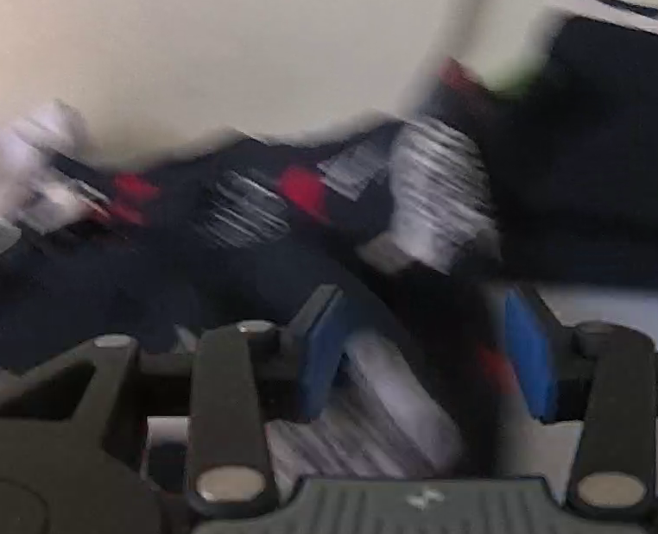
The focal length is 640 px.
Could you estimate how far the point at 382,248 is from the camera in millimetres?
247

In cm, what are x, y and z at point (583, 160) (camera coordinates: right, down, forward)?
(10.4, -4.3, 24.6)

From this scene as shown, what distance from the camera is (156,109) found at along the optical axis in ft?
1.694

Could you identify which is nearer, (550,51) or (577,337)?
(577,337)

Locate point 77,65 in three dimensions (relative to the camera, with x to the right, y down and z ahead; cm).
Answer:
(-22.5, -16.5, 51.0)

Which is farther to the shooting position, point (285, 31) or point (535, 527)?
point (285, 31)

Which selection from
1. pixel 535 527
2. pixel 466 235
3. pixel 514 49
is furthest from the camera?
pixel 514 49

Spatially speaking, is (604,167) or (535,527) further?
(604,167)

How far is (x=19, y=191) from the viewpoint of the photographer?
467 millimetres

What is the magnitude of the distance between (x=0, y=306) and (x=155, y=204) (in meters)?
0.110

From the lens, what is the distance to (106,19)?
1.569ft

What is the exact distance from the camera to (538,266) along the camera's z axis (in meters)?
0.249

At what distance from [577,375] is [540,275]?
0.166m

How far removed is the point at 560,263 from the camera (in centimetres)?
24.4

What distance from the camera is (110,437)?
0.249 ft

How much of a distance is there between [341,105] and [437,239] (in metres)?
0.270

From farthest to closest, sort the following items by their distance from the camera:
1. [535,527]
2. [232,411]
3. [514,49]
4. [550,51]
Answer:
[514,49]
[550,51]
[232,411]
[535,527]

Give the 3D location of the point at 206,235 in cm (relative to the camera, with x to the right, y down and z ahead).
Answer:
(-6.0, -1.5, 31.3)

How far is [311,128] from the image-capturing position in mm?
494

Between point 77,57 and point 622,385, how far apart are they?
0.535m

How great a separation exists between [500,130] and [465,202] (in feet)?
0.151

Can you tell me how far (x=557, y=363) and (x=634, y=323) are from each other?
147mm

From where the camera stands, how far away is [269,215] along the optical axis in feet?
1.010
